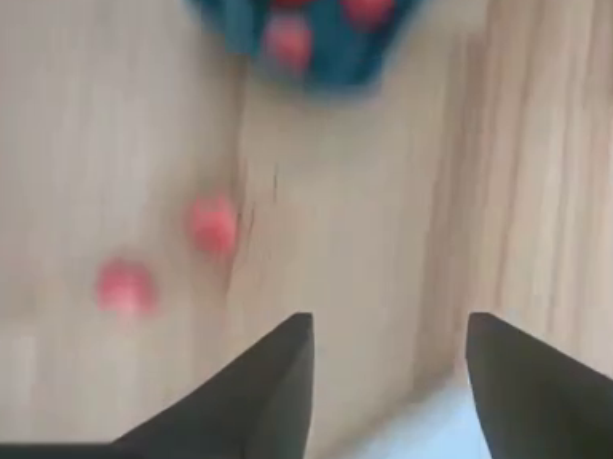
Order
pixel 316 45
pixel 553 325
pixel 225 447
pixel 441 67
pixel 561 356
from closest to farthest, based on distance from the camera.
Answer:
pixel 225 447 → pixel 561 356 → pixel 316 45 → pixel 441 67 → pixel 553 325

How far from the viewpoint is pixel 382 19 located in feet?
0.92

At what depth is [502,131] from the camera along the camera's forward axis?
0.993 feet

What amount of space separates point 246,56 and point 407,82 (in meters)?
0.09

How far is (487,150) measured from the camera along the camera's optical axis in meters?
0.30

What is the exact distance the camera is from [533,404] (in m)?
0.07

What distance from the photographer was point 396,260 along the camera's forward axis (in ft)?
0.97

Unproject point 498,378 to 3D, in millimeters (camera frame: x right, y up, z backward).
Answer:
(33, -26, -86)

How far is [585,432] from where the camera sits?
0.06 m

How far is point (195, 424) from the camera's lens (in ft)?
0.20

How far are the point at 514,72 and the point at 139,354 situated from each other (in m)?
0.27

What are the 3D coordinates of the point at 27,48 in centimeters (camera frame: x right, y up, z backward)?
(-13.3, 8.7, -26.1)

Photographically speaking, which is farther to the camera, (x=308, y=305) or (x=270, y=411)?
(x=308, y=305)

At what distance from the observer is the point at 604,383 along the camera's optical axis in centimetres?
7.0

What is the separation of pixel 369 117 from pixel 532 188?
111 mm

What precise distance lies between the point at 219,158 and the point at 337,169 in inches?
2.50

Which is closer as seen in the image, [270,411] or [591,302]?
[270,411]

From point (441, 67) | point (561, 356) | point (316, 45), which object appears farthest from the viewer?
point (441, 67)

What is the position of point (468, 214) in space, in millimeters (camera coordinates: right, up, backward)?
(97, 9, -302)

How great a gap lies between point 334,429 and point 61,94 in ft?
0.75

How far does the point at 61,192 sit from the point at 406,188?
0.18 metres

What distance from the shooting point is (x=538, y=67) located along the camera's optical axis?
0.30m
